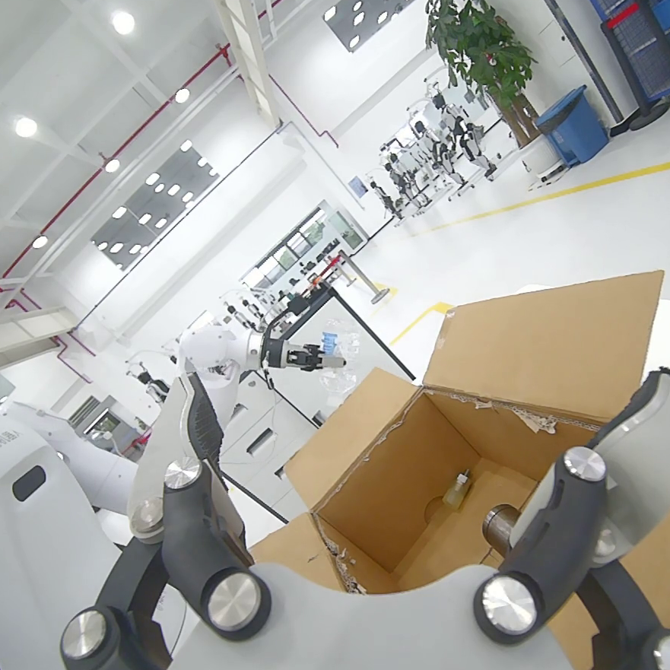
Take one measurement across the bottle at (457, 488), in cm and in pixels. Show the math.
Real span ~ 5.4 cm
Edges: (449, 506), (467, 471)
Apparent span = sqrt((467 - 449)**2 + (506 - 471)**2) = 39 px
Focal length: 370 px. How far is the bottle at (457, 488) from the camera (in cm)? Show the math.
Distance from the camera = focal length * real span / apparent span = 370 * 5.4 / 39 = 51.2 cm
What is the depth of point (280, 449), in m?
1.130
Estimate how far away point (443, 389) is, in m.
0.480
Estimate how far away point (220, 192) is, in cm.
561.1
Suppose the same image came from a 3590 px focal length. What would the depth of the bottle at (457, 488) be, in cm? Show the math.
Distance from the camera = focal length * real span / apparent span = 3590 * 5.4 / 39 = 497.1 cm
